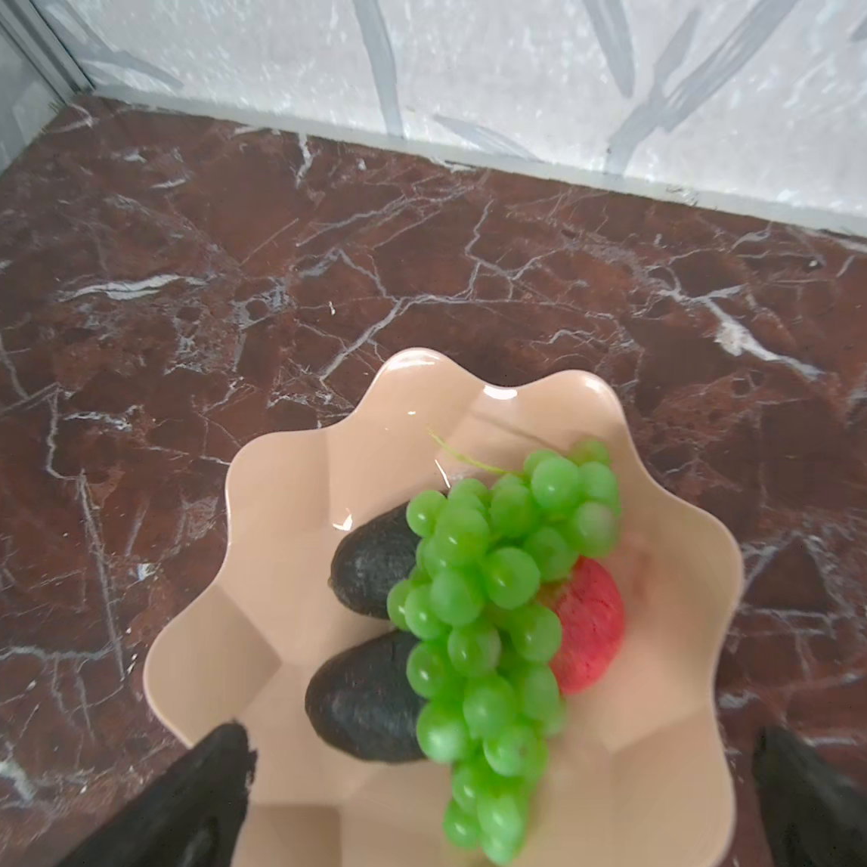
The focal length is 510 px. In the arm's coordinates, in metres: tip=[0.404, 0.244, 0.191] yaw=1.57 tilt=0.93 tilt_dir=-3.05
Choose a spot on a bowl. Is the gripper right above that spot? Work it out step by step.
Bowl: at (630, 829)
Where the gripper would land: (521, 738)
Offset right in the image: about 0.038 m
Offset up in the image: about -0.031 m
Image right, in the arm's axes = (cos(yaw), sin(yaw)) = (cos(1.57), sin(1.57)) = (0.001, 1.000)
Image up, in the arm's axes = (-sin(yaw), cos(yaw)) = (-1.000, 0.001)
Move = offset right * image right + offset up * image up = 0.038 * (0.001, 1.000) + (-0.031) * (-1.000, 0.001) = (0.031, 0.038) m
New position = tip + move = (0.404, 0.244) + (0.031, 0.038) = (0.435, 0.282) m
Distance to move = sqrt(0.031^2 + 0.038^2) = 0.049 m
Lined up (within 0.02 m)? 0.049 >= 0.02, so no
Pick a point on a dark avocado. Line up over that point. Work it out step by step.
Dark avocado: at (363, 704)
Where the gripper would land: (521, 738)
Offset right in the image: about -0.068 m
Offset up in the image: about 0.012 m
Image right, in the arm's axes = (cos(yaw), sin(yaw)) = (cos(1.57), sin(1.57)) = (0.001, 1.000)
Image up, in the arm's axes = (-sin(yaw), cos(yaw)) = (-1.000, 0.001)
Move = offset right * image right + offset up * image up = -0.068 * (0.001, 1.000) + 0.012 * (-1.000, 0.001) = (-0.012, -0.068) m
New position = tip + move = (0.404, 0.244) + (-0.012, -0.068) = (0.392, 0.176) m
Distance to move = sqrt((-0.012)^2 + (-0.068)^2) = 0.069 m
Already lined up (within 0.02 m)? 0.069 >= 0.02, so no
